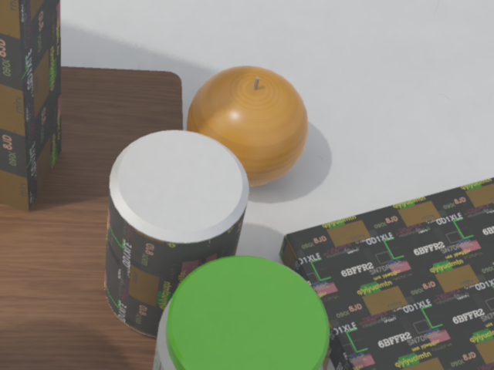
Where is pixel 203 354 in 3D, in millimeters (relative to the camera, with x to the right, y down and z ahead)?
(-21, 82, 524)

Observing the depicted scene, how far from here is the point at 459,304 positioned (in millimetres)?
650

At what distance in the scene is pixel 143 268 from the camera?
0.577m

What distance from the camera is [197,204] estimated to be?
0.561 meters

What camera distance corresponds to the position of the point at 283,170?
0.681 m

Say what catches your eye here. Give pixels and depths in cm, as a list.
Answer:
- can [168, 220]: 55.3 cm

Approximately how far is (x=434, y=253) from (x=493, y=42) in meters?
0.227

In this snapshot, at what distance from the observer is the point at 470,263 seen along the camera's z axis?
0.670m

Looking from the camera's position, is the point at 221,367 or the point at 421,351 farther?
the point at 421,351

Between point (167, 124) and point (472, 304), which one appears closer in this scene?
point (472, 304)

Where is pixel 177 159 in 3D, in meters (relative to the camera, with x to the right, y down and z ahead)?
(-0.037, -0.013, 0.577)

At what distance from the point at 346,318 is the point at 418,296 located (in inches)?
1.94

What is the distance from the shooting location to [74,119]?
0.725 metres

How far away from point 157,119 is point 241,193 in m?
0.182

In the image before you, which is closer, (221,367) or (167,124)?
(221,367)

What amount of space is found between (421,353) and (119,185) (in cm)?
20.4

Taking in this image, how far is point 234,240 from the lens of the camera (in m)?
0.581

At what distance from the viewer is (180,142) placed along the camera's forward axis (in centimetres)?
58.4
